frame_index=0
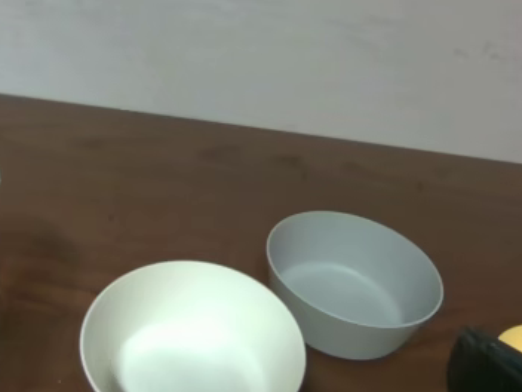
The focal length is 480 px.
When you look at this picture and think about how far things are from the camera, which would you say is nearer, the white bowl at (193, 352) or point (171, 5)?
white bowl at (193, 352)
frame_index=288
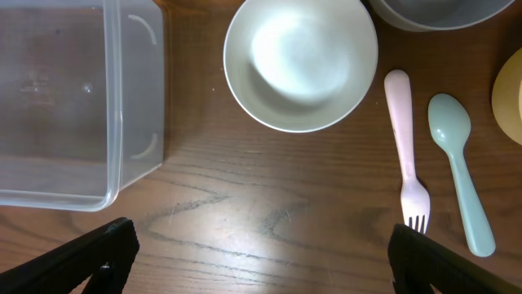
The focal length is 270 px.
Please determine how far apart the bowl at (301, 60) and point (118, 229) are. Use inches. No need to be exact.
8
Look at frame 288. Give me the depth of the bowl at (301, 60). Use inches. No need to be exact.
10
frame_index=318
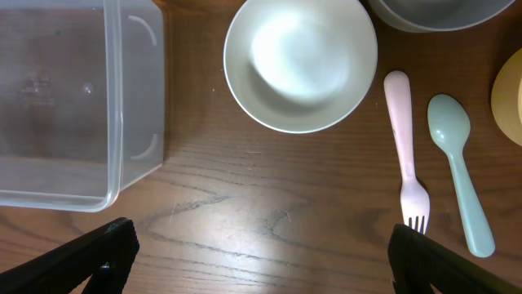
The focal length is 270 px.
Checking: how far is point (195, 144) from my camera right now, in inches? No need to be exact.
11
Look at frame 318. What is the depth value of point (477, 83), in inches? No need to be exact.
9
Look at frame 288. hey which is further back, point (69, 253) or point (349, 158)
point (349, 158)
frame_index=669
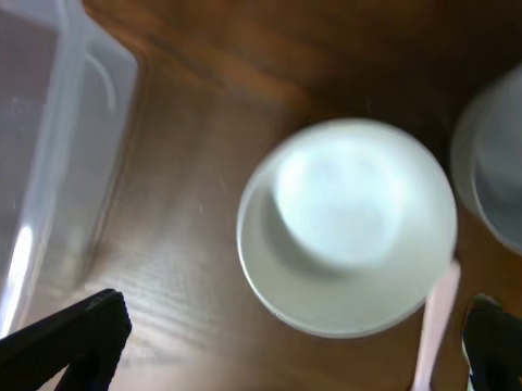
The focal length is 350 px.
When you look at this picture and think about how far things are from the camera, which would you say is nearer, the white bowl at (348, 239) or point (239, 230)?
point (239, 230)
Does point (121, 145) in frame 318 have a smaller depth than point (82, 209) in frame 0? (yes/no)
yes
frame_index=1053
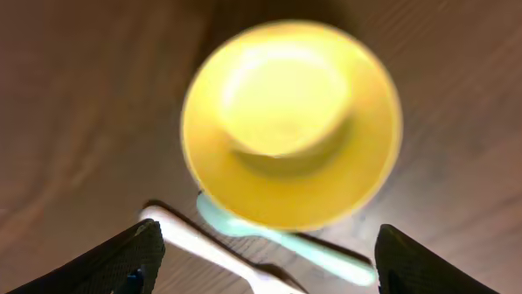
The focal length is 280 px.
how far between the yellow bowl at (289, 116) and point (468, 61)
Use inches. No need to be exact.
5
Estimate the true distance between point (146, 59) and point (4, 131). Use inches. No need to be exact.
5
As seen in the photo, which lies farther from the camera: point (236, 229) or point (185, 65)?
point (236, 229)
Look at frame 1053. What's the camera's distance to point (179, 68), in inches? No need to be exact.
7
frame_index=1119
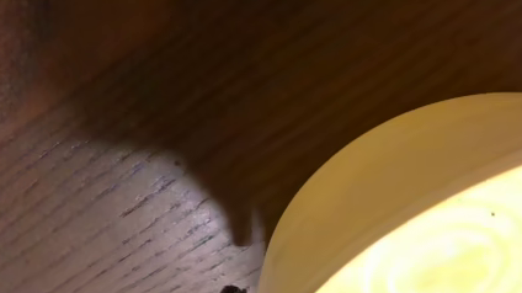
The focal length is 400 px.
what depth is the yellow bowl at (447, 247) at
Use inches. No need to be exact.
4
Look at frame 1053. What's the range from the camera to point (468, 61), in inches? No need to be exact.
7
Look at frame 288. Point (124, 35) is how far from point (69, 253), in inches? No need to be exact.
8
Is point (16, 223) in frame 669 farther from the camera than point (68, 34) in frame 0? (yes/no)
no
